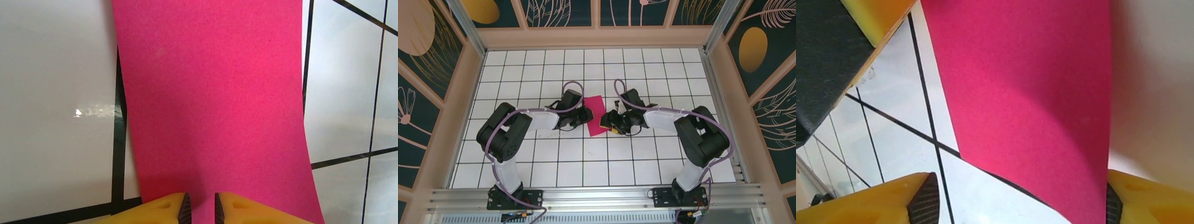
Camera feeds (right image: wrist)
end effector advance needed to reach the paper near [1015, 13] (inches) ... 1.5
